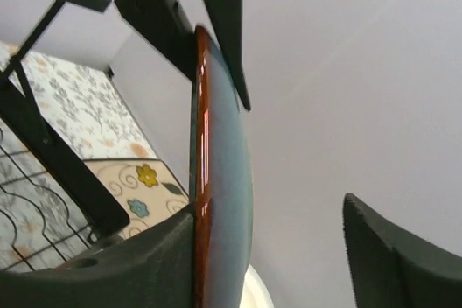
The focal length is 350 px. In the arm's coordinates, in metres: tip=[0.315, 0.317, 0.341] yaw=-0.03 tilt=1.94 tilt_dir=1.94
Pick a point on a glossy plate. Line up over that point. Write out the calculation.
Glossy plate: at (224, 180)
Going straight down, the gripper lands at: (250, 224)
Offset right in the image: about -0.025 m
Offset up in the image: about -0.013 m, after correcting for the viewing angle (in raw pixels, the point is above the landing spot)
Image right, in the arm's axes = (cos(yaw), sin(yaw)) = (cos(-0.03), sin(-0.03)) = (1.000, -0.030)
Image up, in the arm's axes = (-sin(yaw), cos(yaw)) = (0.030, 1.000)
Move = offset right * image right + offset up * image up = -0.025 * (1.000, -0.030) + (-0.013) * (0.030, 1.000) = (-0.025, -0.012) m
Target = tip + move = (0.315, 0.317) + (-0.025, -0.012) = (0.290, 0.305) m
Length of the move = sqrt((-0.025)^2 + (-0.012)^2) = 0.028 m
Lined up to begin with (within 0.02 m)? 0.028 >= 0.02, so no
